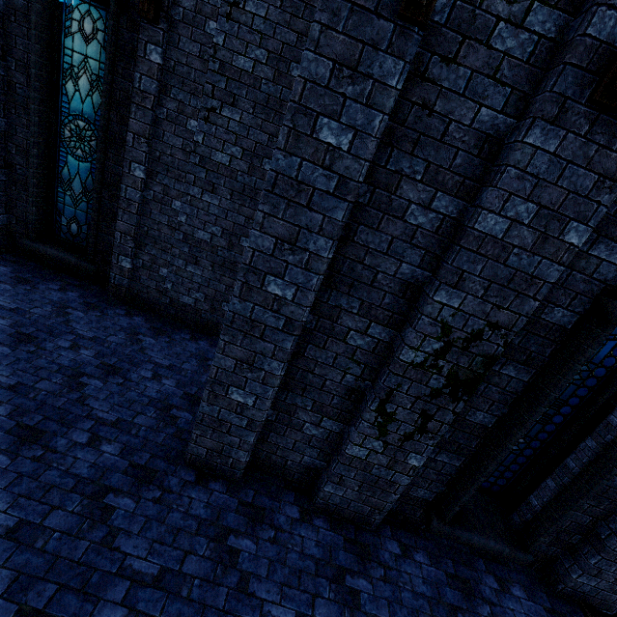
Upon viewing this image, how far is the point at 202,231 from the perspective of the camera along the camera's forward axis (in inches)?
252

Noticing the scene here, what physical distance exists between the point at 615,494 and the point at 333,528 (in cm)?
380

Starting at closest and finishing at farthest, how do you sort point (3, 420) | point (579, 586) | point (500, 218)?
point (500, 218) < point (3, 420) < point (579, 586)

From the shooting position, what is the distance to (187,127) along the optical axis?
5.73m

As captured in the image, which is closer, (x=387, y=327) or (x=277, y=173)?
(x=277, y=173)

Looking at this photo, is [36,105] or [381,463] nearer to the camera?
[381,463]

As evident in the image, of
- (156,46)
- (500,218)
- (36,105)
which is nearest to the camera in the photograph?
(500,218)

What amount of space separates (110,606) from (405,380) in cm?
354

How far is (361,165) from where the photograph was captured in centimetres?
272

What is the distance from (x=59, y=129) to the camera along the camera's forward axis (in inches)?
251

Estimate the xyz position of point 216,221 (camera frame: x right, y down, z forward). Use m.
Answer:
(-1.87, -1.76, 6.30)

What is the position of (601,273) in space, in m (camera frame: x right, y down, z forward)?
(2.96, -0.35, 3.12)

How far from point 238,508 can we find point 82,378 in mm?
3197

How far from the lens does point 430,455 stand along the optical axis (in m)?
4.17

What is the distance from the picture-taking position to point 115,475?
12.5 ft

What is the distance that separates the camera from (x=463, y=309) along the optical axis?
310 cm

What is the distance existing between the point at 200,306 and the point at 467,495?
599 centimetres

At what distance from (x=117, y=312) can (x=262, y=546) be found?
546cm

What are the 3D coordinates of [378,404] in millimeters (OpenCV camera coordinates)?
(824, 1121, 3607)

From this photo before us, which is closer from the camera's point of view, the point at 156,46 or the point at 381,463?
the point at 381,463

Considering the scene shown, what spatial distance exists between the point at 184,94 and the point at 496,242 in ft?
18.9

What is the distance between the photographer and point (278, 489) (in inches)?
175

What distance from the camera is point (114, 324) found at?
20.8 ft
